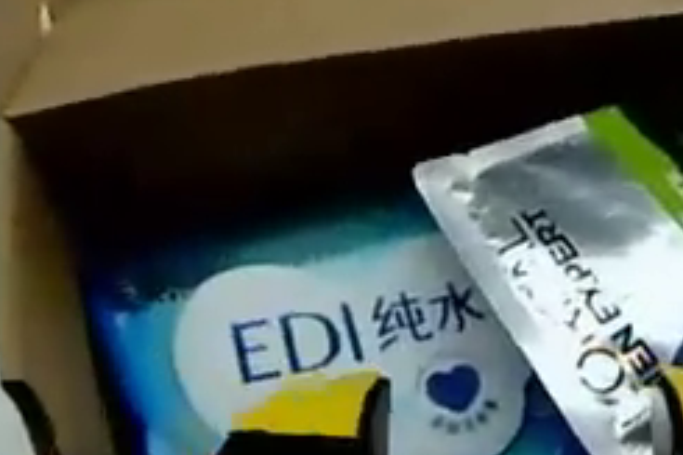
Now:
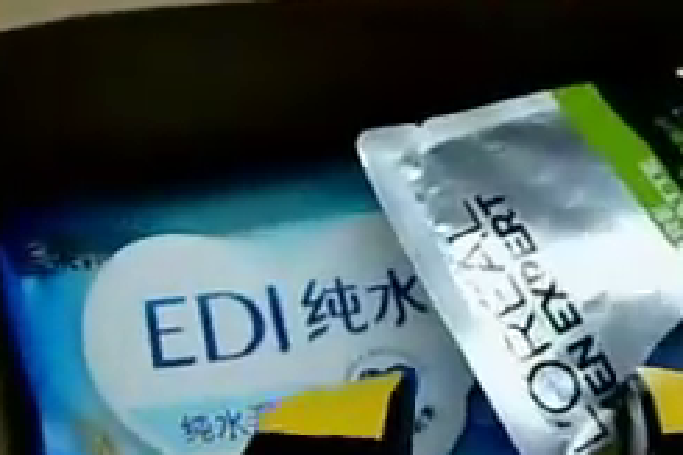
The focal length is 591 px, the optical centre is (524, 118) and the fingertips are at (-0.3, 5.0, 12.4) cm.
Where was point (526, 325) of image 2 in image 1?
[572, 319]
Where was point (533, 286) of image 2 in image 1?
[577, 285]
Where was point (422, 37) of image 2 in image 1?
[464, 77]
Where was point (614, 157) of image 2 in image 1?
[642, 171]
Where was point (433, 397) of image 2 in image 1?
[494, 391]
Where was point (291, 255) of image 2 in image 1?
[360, 276]
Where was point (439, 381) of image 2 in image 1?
[498, 376]
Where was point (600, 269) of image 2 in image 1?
[634, 271]
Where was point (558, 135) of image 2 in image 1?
[591, 154]
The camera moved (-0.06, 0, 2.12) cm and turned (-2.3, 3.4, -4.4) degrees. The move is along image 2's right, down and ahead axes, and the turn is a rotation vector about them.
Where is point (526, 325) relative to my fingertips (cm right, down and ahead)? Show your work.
Match in image 1: (572, 319)
Lens distortion: small
Corrected for the turn = (572, 319) rotated by (2.3, -3.4, 4.4) degrees = (522, 294)
Parallax in y = 294 - 325 = -31 px
Pixels from centre = 294 - 118 = 176 px
Depth = (focal length * move down - pixels from centre * move ahead) / parallax = (591 * 0 - 176 * 2.12) / (-31) = (0 - 373.12) / (-31) = -373.12 / (-31) = 12.0 cm
Right of the camera ~ 0.0 cm
Down from the camera ~ 4.4 cm
From the fingertips = (right, down, depth) - fingertips = (0.0, 4.4, 12.0) - (-0.3, 5.0, 12.4) = (0.3, -0.6, -0.4) cm
Is that point where the fingertips would close? yes
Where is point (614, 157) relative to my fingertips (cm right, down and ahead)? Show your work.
Match in image 1: (642, 171)
Lens distortion: too large to triangulate
Depth ~ 16.9 cm
Right of the camera = (x - centre x) * depth / focal length = (614 - 524) * 16.9 / 591 = 2.6 cm
Down from the camera = (y - centre y) * depth / focal length = (157 - 118) * 16.9 / 591 = 1.1 cm
From the fingertips = (right, down, depth) - fingertips = (2.6, 1.1, 16.9) - (-0.3, 5.0, 12.4) = (2.9, -3.9, 4.5) cm
Is that point where the fingertips would close? no
